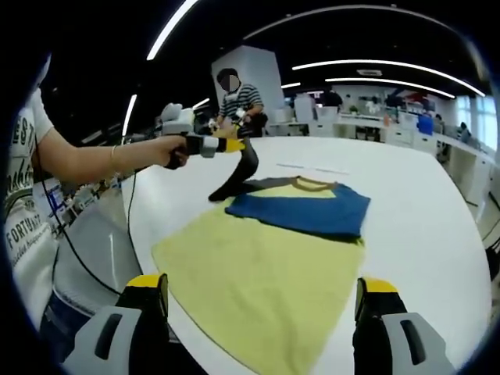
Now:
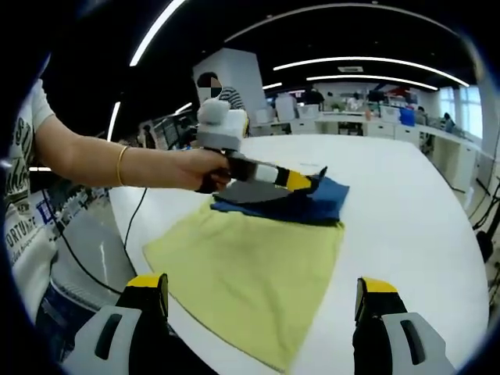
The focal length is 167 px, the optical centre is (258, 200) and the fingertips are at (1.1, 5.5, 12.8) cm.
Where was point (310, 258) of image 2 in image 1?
[327, 275]
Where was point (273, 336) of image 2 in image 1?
[282, 354]
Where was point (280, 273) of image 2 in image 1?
[293, 287]
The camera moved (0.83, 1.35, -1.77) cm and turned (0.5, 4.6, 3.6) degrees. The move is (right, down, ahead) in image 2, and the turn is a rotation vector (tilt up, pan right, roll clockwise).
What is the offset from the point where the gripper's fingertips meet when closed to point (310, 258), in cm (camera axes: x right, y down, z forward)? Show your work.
In image 1: (327, 275)
Lens distortion: too large to triangulate
Estimated depth ≈ 21.7 cm
Right of the camera ≈ 7.4 cm
Down from the camera ≈ 8.1 cm
From the fingertips = (right, down, depth) − fingertips = (7.4, 8.1, 21.7) − (1.1, 5.5, 12.8) = (6.3, 2.6, 8.9) cm
Would the fingertips close on that exact spot? no
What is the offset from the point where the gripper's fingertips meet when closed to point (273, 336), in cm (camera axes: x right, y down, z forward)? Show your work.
In image 1: (282, 354)
Lens distortion: too large to triangulate
Estimated depth ≈ 13.5 cm
Right of the camera ≈ 1.7 cm
Down from the camera ≈ 14.7 cm
From the fingertips = (right, down, depth) − fingertips = (1.7, 14.7, 13.5) − (1.1, 5.5, 12.8) = (0.6, 9.2, 0.7) cm
Would the fingertips close on that exact spot? no
